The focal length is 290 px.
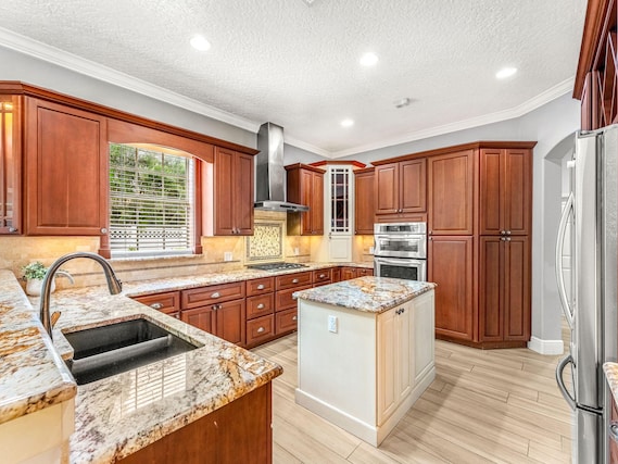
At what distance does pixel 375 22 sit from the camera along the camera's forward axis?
2.18 meters

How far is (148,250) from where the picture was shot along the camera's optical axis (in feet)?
10.2

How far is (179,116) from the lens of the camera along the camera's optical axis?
331cm

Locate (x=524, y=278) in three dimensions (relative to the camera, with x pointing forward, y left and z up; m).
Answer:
(3.60, -2.58, -0.56)

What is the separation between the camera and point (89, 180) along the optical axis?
91.7 inches

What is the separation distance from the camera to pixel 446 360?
326 centimetres

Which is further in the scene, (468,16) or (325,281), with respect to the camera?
(325,281)

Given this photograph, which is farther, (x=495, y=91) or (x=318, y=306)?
(x=495, y=91)

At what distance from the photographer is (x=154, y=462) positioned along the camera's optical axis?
2.30 feet

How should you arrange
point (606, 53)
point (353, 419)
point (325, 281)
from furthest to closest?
point (325, 281)
point (353, 419)
point (606, 53)

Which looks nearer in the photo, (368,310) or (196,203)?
(368,310)

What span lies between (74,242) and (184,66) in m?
1.93

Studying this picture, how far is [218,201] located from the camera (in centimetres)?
336

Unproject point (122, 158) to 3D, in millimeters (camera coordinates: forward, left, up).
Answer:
(2895, 1964, 773)

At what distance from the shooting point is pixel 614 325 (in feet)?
3.75

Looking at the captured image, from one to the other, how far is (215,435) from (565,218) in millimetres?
1848

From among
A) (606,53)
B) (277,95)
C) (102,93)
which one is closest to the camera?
(606,53)

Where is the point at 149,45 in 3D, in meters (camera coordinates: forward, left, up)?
(2.33, 1.34, 1.56)

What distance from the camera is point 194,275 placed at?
11.0 feet

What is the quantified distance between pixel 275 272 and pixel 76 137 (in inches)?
95.8

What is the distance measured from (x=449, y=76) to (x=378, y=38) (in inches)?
41.4

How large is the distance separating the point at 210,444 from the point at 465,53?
10.8ft

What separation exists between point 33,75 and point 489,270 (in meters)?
5.01
